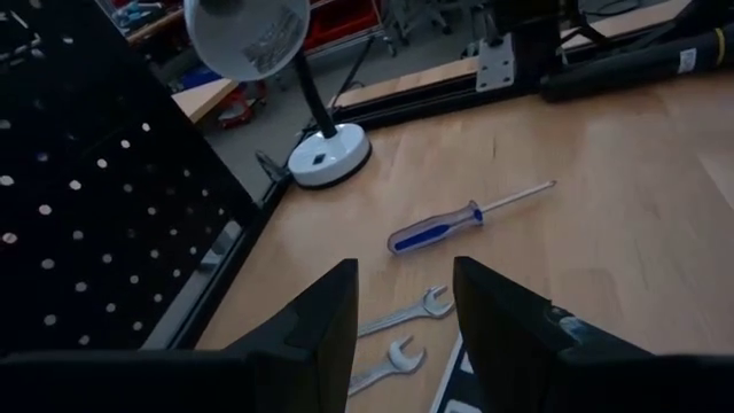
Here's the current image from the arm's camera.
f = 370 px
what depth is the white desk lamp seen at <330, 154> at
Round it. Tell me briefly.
The white desk lamp seen at <330, 154> sits about 21in away.
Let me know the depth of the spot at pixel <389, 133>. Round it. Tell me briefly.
The spot at pixel <389, 133> sits about 23in away.
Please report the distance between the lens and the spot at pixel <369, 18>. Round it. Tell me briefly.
Its depth is about 125in.
